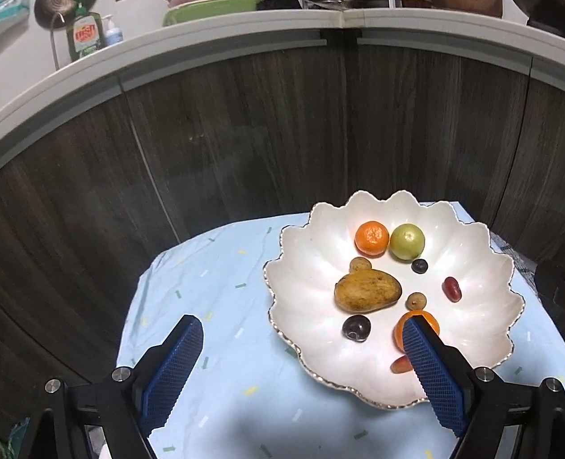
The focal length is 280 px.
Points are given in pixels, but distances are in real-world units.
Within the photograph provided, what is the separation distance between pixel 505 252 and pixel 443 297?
0.162 meters

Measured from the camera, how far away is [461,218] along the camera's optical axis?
0.387 metres

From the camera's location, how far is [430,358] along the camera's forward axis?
0.078m

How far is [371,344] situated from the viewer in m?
0.263

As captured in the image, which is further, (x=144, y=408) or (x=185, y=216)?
(x=185, y=216)

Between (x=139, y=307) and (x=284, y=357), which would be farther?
(x=139, y=307)

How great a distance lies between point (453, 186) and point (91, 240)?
66.1 cm

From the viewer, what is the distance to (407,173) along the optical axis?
0.534 meters

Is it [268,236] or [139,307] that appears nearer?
[139,307]

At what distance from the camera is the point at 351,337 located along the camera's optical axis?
0.864ft

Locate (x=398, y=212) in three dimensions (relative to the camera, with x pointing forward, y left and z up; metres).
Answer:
(0.359, -0.162, 0.026)

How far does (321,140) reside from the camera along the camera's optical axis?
59.4 cm

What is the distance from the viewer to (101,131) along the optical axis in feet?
1.063

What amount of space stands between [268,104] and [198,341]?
46.3 cm

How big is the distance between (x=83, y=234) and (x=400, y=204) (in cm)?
49.8

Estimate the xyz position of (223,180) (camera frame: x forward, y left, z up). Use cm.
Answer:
(49.9, 11.0, 9.1)

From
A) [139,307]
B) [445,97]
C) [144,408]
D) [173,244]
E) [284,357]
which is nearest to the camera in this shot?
[144,408]

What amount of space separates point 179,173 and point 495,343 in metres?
0.498

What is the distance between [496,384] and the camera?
0.179 ft

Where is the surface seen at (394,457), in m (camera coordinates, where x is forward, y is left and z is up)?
(0.170, -0.098, -0.207)

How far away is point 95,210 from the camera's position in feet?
1.214

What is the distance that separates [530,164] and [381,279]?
1.061ft

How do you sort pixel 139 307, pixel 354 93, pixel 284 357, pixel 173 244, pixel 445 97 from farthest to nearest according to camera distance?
1. pixel 354 93
2. pixel 173 244
3. pixel 445 97
4. pixel 139 307
5. pixel 284 357
